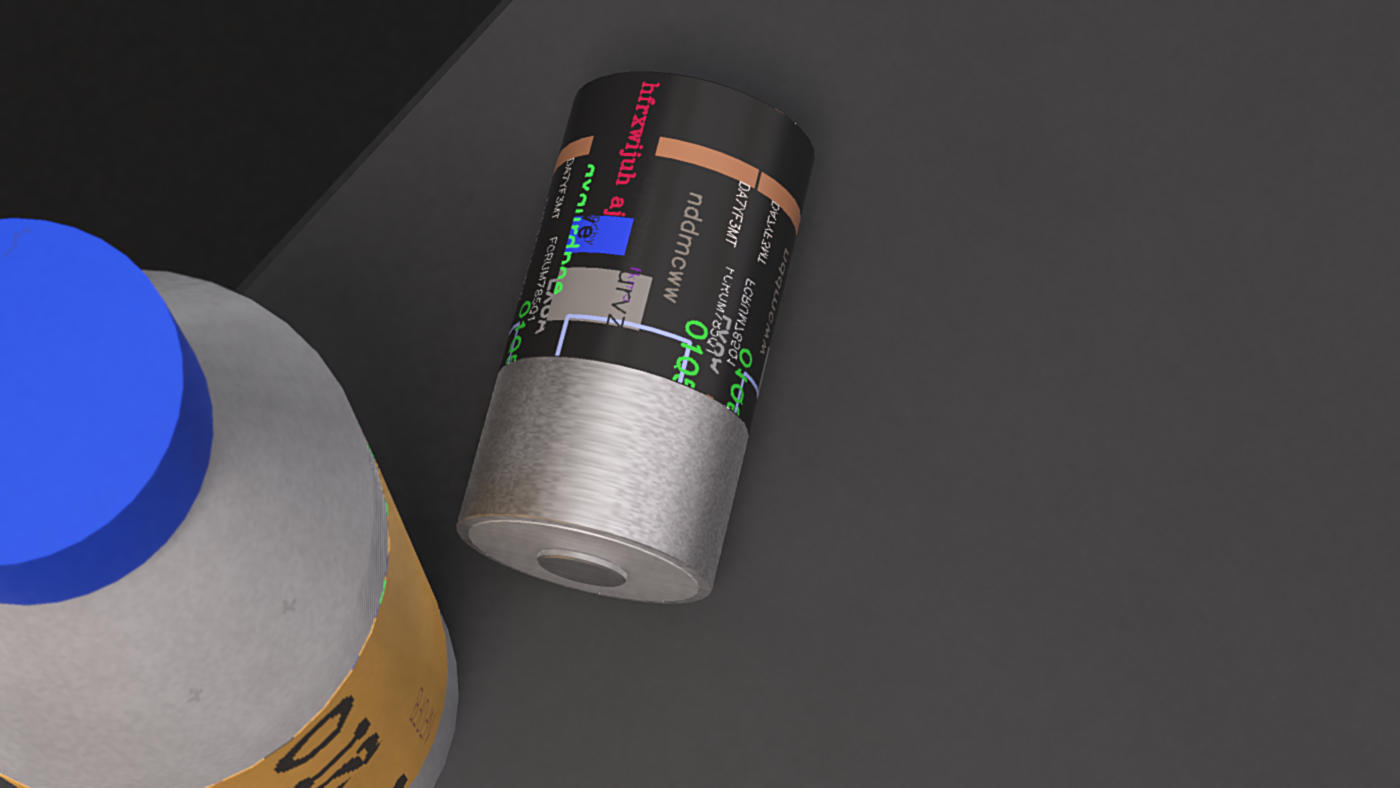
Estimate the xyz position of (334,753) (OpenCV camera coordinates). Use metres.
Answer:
(-0.039, 0.038, 0.259)

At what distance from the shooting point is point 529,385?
302mm

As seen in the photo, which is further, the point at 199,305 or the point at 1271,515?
the point at 1271,515

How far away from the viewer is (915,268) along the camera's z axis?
0.34 meters

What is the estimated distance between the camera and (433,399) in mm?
332

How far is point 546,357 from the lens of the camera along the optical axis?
0.990 feet

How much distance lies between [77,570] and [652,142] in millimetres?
125

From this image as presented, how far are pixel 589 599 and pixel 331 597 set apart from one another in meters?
0.10

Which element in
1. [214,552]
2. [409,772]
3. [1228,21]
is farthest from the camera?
[1228,21]

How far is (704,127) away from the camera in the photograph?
30.9 centimetres

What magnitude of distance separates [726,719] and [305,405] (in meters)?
0.10

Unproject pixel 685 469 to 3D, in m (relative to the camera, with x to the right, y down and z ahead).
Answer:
(-0.002, 0.009, 0.298)

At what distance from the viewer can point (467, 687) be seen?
31.9 centimetres

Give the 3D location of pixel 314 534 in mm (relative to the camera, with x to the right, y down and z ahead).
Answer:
(-36, 13, 228)

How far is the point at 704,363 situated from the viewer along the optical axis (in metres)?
0.30

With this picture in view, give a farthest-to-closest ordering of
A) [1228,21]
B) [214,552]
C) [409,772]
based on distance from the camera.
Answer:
1. [1228,21]
2. [409,772]
3. [214,552]

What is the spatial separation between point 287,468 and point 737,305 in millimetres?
94

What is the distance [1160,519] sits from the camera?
32.6 cm

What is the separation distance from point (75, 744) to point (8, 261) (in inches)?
1.88

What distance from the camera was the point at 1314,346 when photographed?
334 mm

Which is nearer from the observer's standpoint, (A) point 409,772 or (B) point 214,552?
(B) point 214,552

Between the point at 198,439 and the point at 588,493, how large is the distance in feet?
0.30

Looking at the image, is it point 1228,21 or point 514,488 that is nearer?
point 514,488
